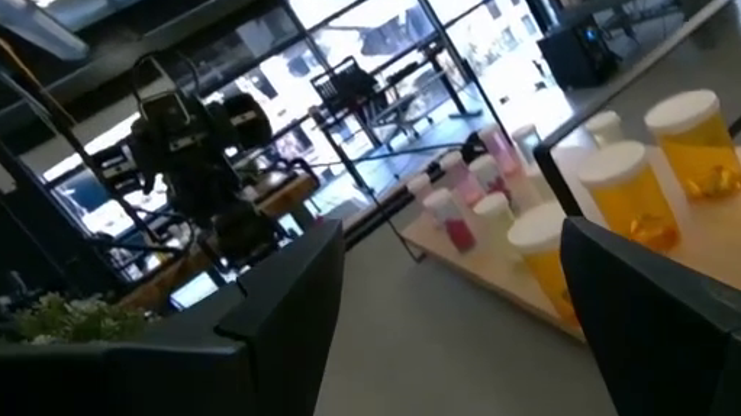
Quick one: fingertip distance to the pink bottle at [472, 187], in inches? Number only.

10.9

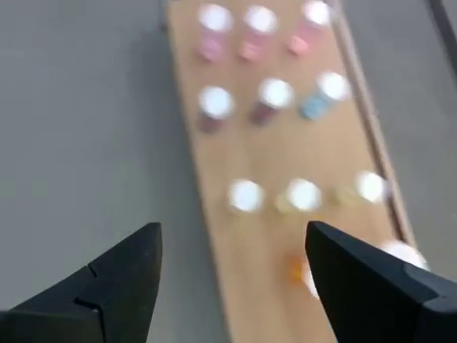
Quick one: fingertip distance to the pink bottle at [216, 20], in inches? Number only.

10.4

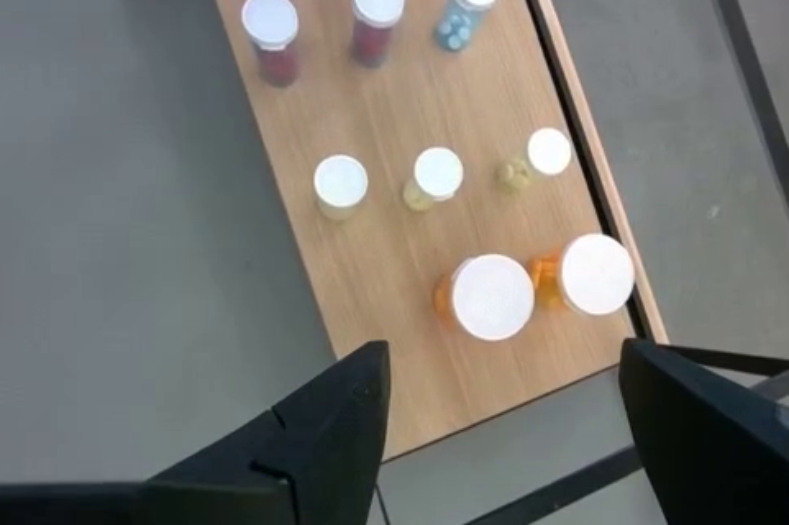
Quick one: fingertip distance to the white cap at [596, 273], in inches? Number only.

7.9

